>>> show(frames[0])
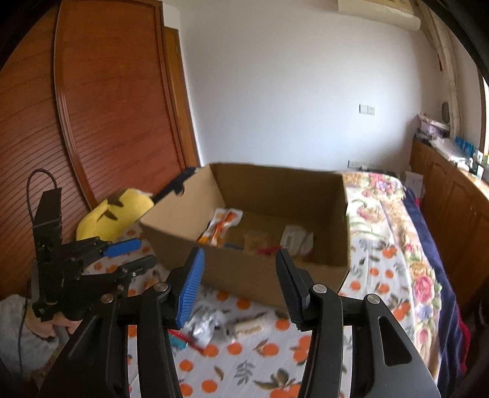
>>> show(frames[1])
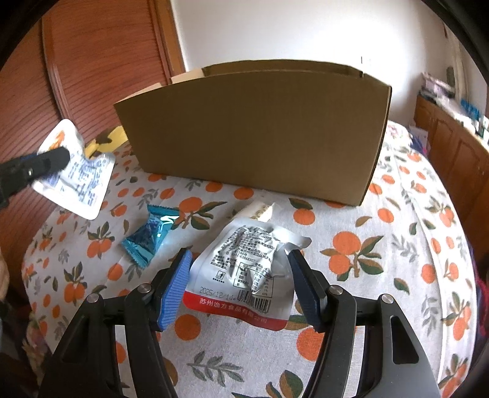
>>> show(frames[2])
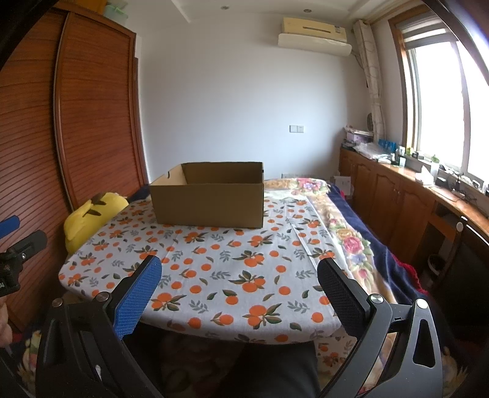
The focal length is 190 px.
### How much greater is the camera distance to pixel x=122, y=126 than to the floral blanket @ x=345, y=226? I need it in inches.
6.2 inches

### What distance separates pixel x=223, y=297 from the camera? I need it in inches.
11.5 inches

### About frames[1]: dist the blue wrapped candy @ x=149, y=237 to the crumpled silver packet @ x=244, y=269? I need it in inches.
4.1 inches

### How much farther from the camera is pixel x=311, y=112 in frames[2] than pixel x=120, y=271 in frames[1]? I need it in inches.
70.2 inches

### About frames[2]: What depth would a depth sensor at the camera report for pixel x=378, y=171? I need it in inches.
52.6 inches

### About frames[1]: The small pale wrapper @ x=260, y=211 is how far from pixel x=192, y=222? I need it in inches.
2.7 inches

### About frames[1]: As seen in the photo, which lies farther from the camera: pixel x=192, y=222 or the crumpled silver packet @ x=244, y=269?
pixel x=192, y=222

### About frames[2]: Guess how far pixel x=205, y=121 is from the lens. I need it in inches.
81.3 inches

